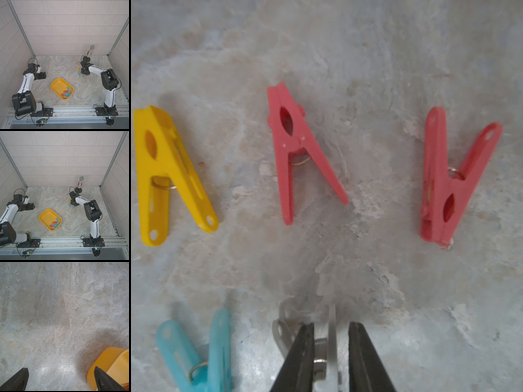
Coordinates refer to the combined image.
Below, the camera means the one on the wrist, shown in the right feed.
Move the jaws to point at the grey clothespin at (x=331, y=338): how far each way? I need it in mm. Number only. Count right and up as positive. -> [+0, -10]
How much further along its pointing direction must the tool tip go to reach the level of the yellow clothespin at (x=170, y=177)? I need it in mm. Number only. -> 31
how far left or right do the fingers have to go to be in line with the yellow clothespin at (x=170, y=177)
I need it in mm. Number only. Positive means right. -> -73
